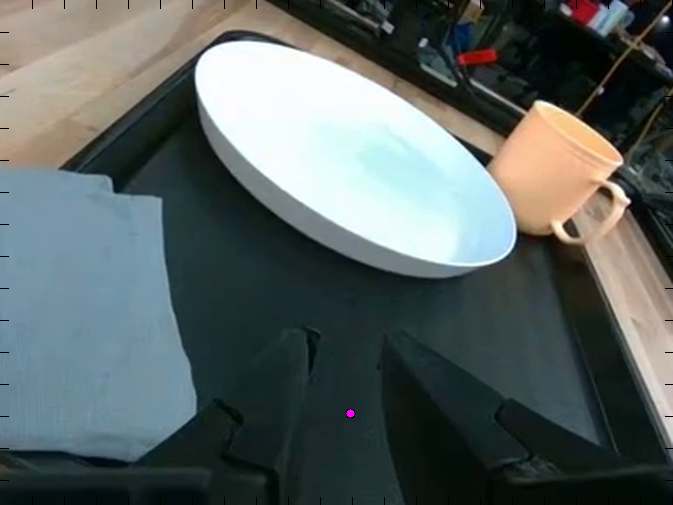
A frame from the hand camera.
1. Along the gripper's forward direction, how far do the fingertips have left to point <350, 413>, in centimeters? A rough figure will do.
12 centimetres
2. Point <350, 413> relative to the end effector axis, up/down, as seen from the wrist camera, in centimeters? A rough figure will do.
9 centimetres down
